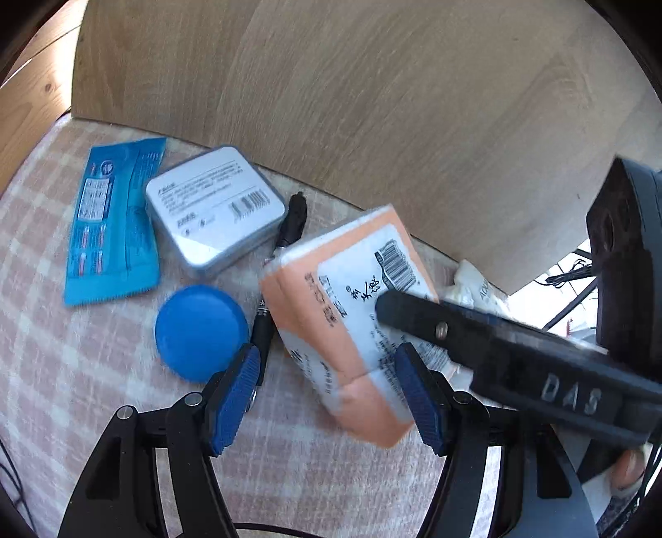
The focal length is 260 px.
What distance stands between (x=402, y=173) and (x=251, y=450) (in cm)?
28.8

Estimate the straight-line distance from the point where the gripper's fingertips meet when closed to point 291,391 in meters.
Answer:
0.10

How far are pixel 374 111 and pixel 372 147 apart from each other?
0.04m

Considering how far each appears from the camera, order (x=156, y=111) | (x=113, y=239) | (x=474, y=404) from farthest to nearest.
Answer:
(x=156, y=111)
(x=113, y=239)
(x=474, y=404)

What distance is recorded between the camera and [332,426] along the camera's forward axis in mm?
212

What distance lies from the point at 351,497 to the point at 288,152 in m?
0.36

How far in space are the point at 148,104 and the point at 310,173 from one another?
221 mm

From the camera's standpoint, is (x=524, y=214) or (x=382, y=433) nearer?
(x=382, y=433)

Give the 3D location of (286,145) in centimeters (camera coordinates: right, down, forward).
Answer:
(-4.2, -13.6, 22.8)

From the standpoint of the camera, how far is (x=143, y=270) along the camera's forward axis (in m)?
0.17

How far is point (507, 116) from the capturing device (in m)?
0.14

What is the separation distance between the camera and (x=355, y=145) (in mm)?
213

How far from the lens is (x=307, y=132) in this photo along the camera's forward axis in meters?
0.21

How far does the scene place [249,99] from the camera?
0.19 m

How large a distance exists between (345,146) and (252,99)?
0.10 metres

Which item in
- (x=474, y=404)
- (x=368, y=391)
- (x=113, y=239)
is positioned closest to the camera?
(x=474, y=404)

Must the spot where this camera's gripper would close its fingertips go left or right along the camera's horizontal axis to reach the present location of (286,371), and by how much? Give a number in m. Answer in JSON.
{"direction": "left", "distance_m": 0.036}

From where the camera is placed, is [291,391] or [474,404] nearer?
[474,404]

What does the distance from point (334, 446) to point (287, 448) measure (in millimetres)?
45

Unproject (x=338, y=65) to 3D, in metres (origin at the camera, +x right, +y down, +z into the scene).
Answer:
(0.008, -0.167, 0.147)

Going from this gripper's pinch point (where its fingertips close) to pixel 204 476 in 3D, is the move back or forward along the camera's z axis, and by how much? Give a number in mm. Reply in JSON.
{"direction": "back", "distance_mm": 86}

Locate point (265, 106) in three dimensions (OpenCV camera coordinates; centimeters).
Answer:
(-5.8, -16.1, 19.1)

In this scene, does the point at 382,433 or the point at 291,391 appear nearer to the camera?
the point at 382,433

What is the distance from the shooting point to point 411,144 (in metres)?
0.20

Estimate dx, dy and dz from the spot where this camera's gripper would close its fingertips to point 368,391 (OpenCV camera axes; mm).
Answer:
(21, 24, -5)

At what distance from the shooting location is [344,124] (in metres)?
0.20

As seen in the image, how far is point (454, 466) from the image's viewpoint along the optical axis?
4.8 centimetres
